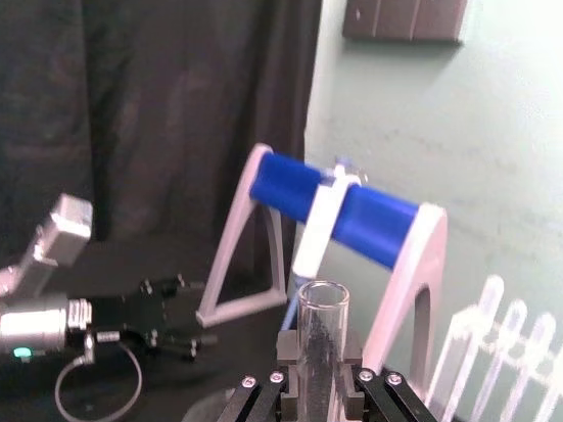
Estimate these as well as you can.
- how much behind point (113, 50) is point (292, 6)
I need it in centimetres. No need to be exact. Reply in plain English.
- The additional distance from the camera to point (292, 6), beyond point (113, 50), is 14 centimetres.
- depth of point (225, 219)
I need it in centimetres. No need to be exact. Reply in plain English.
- The camera sees point (225, 219) at a depth of 96 centimetres.
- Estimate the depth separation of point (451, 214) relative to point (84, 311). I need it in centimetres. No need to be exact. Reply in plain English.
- The additional distance from the camera to point (451, 214), beyond point (84, 311), is 36 centimetres.
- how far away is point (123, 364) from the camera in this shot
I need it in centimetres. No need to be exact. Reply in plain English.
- The scene depth at point (123, 364) is 51 centimetres.
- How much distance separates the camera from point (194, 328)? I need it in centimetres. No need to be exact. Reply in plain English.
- Relative to the camera, point (194, 328) sits at a depth of 60 centimetres.
